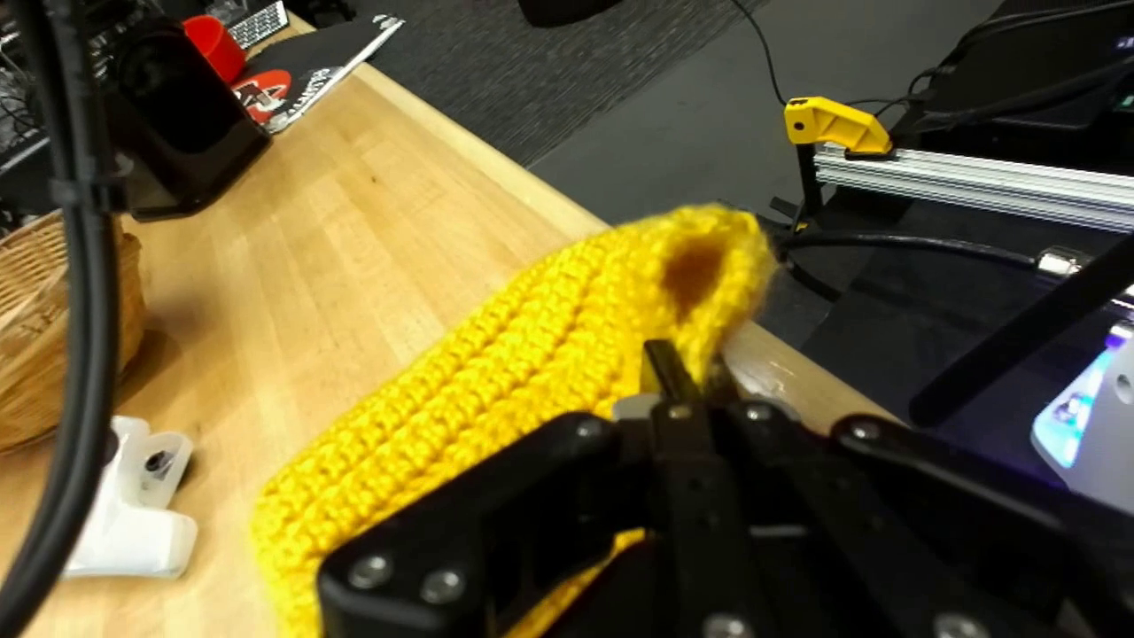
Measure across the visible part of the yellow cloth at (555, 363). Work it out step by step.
Actual size ~ 17.1 cm
Edges: (259, 561), (758, 228)
Size in pixels = sqrt((758 - 259)**2 + (561 - 228)**2) = 600 px
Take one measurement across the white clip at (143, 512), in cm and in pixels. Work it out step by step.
Actual size ~ 6.6 cm
Edges: (123, 575), (169, 433)
Size in pixels = sqrt((169 - 123)**2 + (575 - 433)**2) = 149 px
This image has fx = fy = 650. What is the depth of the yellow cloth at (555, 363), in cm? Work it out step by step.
Depth = focal length * actual size / size in pixels = 650 * 17.1 / 600 = 18.5 cm
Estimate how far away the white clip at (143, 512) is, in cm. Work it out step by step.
Depth = focal length * actual size / size in pixels = 650 * 6.6 / 149 = 28.8 cm
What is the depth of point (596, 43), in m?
3.038
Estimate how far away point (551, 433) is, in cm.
11.9
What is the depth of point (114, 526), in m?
0.277
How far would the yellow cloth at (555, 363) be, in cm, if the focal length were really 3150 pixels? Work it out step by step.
Depth = focal length * actual size / size in pixels = 3150 * 17.1 / 600 = 89.8 cm
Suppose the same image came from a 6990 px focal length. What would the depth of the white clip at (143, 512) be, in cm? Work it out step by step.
Depth = focal length * actual size / size in pixels = 6990 * 6.6 / 149 = 309.6 cm
